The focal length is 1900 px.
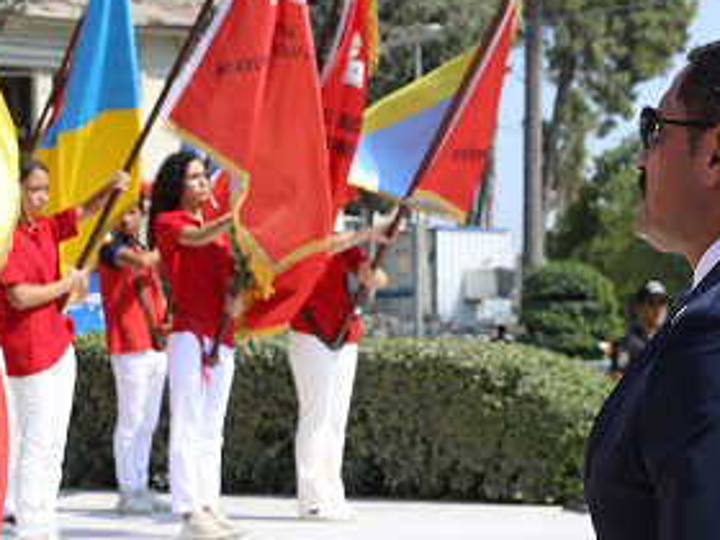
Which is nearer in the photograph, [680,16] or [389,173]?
[389,173]

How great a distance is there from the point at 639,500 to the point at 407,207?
29.1 ft

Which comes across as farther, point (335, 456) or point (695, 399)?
point (335, 456)

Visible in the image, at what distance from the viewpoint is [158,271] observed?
35.6 ft

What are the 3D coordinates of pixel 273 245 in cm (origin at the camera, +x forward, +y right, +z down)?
(1002, -45, -13)

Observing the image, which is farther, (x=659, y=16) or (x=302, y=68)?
(x=659, y=16)

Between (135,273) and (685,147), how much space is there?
8.30 metres

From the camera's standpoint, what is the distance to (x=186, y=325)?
10095mm

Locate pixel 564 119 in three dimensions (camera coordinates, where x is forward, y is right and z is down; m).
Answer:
(61.88, 6.65, -4.88)

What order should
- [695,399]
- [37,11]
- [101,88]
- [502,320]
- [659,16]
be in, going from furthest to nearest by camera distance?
[659,16]
[502,320]
[37,11]
[101,88]
[695,399]

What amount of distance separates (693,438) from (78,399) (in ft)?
40.3

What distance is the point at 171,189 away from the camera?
10539 mm

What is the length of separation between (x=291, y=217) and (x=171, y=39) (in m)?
24.3

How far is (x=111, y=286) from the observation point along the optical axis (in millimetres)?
10752

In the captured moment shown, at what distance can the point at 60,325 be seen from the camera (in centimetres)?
866

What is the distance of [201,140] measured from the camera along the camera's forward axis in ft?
31.2

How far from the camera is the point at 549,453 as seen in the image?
12.1 m

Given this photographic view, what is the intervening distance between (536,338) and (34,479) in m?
34.2

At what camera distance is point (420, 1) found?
42631mm

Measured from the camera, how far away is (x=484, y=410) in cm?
1234

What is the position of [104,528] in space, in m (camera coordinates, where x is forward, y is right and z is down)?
(10.31, -1.39, 1.41)

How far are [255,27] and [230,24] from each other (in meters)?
0.13

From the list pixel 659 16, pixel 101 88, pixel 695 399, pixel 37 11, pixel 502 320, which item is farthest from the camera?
pixel 659 16
